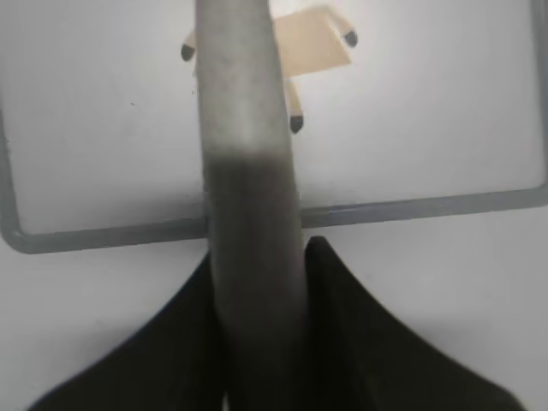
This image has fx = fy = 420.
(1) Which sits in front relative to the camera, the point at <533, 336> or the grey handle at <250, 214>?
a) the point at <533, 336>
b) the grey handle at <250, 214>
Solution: b
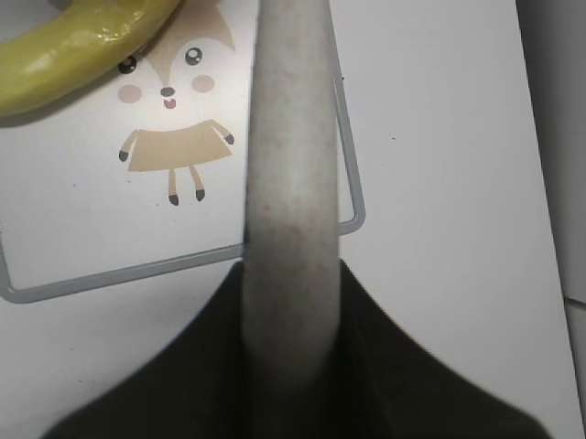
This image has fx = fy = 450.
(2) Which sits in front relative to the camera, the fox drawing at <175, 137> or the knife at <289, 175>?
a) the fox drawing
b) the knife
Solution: b
